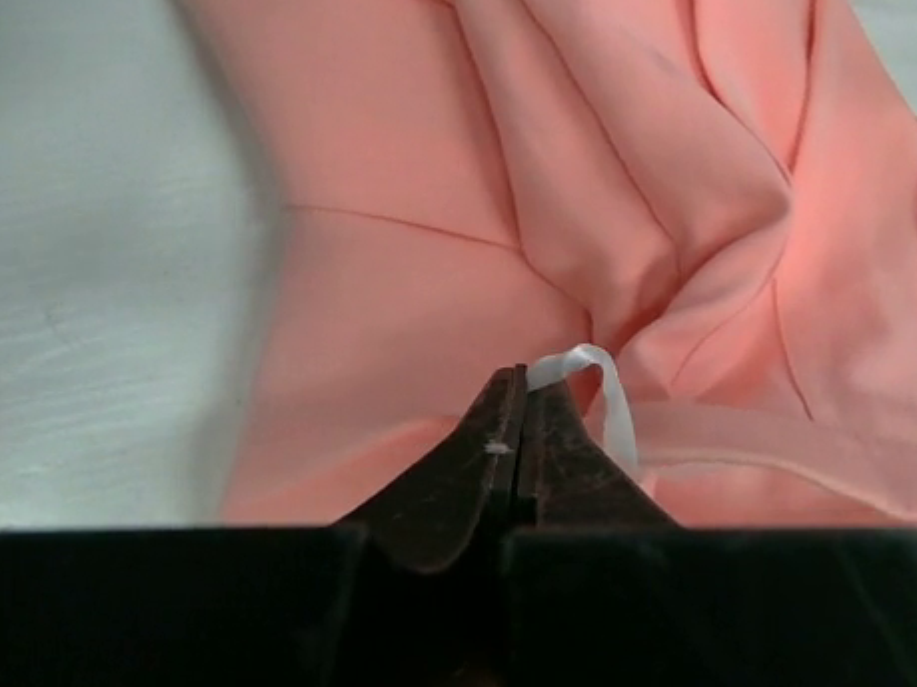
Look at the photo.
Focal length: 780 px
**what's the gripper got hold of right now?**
a thin white ribbon or strap

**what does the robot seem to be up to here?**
it seems to be handling a piece of clothing by pinching a strap on it.

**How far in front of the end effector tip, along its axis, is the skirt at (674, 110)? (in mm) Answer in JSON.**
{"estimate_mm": 99}

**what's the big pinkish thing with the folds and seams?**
it's a piece of soft fabric that looks like a garment.

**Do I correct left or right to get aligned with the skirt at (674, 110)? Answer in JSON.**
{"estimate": "right"}

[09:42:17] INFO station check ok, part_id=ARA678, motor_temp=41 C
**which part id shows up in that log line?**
the part id is ARA678.

